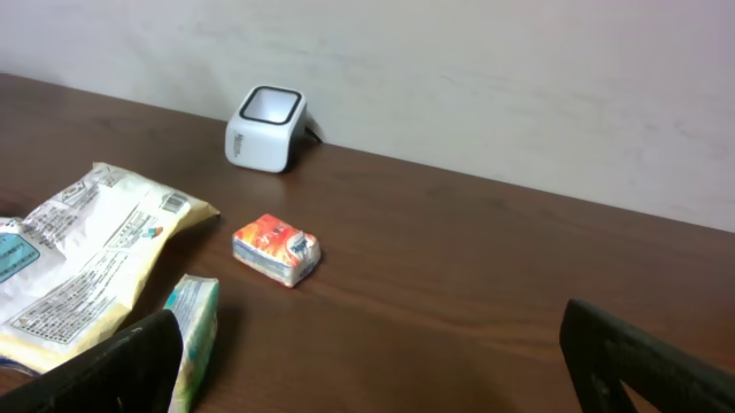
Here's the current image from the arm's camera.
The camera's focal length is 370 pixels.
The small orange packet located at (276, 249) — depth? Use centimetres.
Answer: 33.3 cm
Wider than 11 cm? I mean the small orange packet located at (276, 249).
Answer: nope
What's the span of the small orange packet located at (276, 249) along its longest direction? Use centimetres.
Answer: 8.0 cm
